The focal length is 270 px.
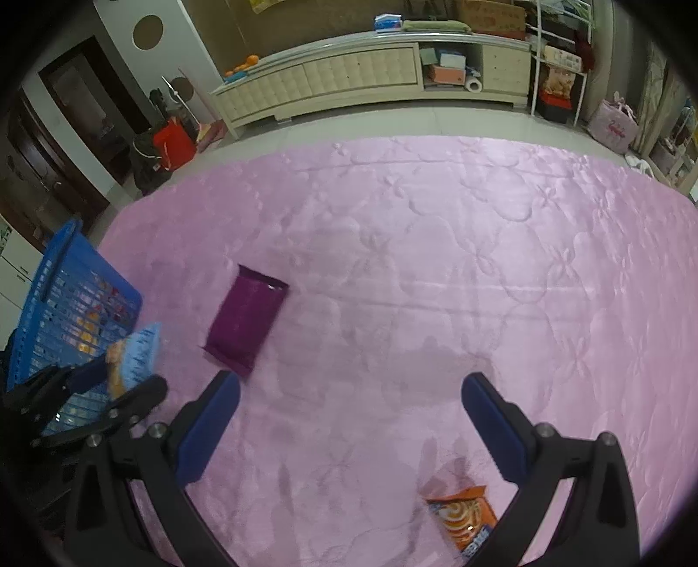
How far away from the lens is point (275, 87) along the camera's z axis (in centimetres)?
102.4

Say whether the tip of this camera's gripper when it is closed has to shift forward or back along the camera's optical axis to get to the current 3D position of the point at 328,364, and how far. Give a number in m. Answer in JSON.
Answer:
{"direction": "forward", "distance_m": 0.046}

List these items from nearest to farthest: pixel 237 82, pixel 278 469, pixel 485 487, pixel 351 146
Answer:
pixel 485 487 → pixel 278 469 → pixel 351 146 → pixel 237 82

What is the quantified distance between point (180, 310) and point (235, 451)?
15.2cm

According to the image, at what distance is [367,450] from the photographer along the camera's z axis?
0.144 metres

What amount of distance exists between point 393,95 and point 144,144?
1.537 m

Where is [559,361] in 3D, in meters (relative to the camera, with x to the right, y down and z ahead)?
(0.140, 0.044, 0.135)

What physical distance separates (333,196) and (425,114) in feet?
3.681

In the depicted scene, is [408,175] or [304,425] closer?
[304,425]

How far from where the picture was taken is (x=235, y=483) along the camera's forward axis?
0.483 feet

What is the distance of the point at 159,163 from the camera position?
1.261 metres

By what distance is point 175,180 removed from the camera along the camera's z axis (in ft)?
4.344

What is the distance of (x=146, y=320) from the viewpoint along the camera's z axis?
0.241 meters

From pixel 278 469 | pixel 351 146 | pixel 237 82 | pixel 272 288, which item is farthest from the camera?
pixel 237 82

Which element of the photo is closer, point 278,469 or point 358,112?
point 278,469

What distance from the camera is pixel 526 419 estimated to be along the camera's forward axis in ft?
0.227

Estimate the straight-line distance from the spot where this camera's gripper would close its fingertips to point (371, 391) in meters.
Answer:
0.041

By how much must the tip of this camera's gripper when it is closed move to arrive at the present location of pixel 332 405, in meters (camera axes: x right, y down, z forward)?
(-0.013, 0.034, 0.033)

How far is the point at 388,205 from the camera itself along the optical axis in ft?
0.742

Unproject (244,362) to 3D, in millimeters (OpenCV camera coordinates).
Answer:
(-81, 51, 188)

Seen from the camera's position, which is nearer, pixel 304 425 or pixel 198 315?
pixel 304 425

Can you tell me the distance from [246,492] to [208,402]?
12.0 cm

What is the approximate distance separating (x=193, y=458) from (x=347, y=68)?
1414mm

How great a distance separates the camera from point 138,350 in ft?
0.468

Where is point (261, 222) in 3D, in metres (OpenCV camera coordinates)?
(-0.091, -0.075, 0.256)

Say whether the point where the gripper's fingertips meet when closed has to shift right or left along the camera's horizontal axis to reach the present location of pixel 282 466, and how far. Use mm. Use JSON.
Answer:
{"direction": "left", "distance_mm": 47}

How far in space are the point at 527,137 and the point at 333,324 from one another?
1237mm
